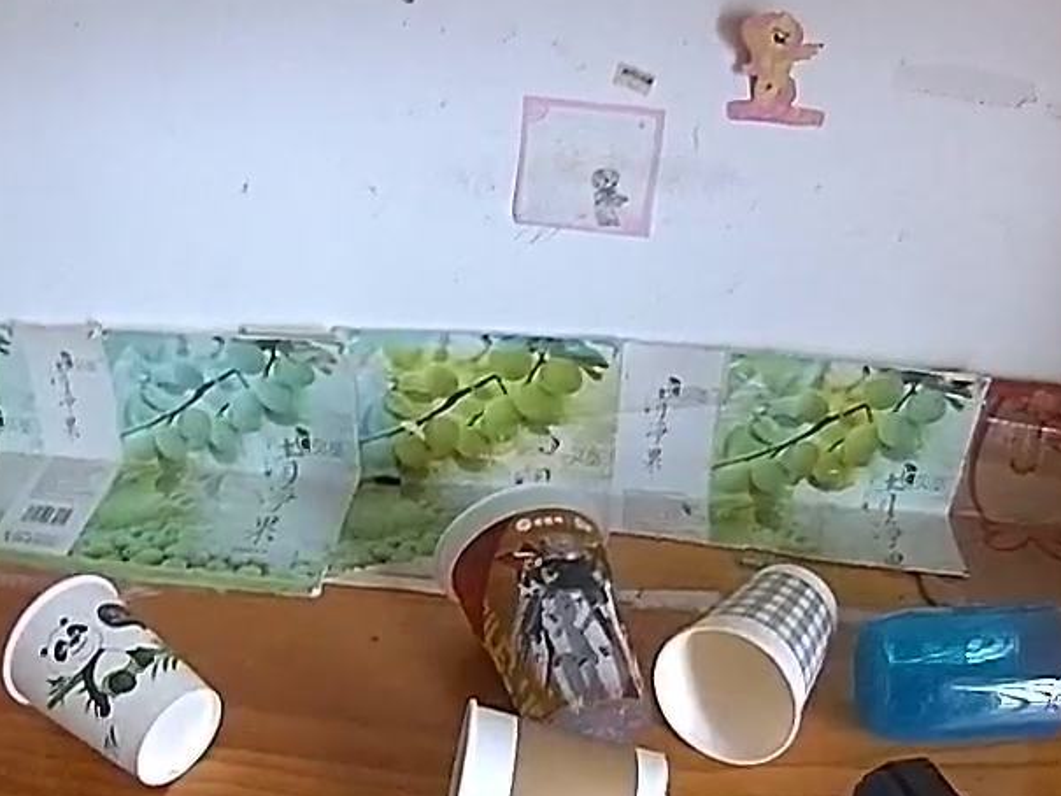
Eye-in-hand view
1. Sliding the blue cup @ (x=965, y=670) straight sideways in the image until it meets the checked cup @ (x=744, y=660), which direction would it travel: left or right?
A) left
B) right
A)
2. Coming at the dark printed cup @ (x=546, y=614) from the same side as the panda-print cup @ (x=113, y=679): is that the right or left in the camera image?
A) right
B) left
B)
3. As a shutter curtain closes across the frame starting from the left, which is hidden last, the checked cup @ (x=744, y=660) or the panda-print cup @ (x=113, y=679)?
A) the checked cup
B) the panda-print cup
A)
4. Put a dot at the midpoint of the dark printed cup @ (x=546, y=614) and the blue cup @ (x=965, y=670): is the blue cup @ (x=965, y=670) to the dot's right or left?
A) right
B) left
A)
